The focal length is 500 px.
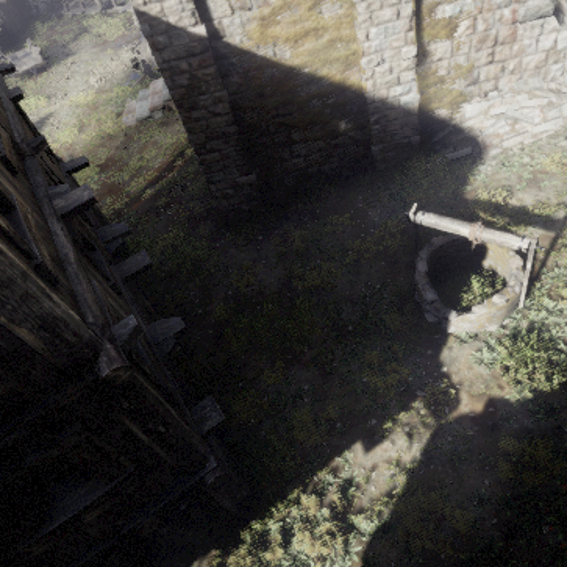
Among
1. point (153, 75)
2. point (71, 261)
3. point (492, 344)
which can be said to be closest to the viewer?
point (71, 261)

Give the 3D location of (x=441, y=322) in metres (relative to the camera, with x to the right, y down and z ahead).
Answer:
(3.05, 0.70, 9.76)

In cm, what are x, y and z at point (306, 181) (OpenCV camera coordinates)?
(70, -306, 1455)

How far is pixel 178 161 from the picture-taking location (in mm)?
18816

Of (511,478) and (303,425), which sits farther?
(303,425)

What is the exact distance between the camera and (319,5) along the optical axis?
1062cm

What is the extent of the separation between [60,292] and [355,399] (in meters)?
6.28

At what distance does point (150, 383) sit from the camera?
21.2 feet

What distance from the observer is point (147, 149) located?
20268mm

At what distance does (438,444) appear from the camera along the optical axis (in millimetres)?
8493

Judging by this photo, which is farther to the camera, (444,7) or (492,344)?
(444,7)

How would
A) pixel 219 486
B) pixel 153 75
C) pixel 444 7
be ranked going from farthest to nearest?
pixel 153 75 → pixel 444 7 → pixel 219 486

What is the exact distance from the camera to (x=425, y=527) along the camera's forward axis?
7588 mm

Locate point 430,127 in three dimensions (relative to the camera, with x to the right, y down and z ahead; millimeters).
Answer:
(4109, -4394, 13481)

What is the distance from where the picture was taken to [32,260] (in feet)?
15.3

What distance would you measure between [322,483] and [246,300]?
541cm

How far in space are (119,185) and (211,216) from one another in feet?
18.3

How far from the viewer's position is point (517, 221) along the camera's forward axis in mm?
10926

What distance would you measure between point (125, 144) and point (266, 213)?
9.91 meters

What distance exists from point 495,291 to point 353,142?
19.7 ft

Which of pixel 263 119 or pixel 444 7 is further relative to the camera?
pixel 263 119

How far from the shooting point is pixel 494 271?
405 inches

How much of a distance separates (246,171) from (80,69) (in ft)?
61.3
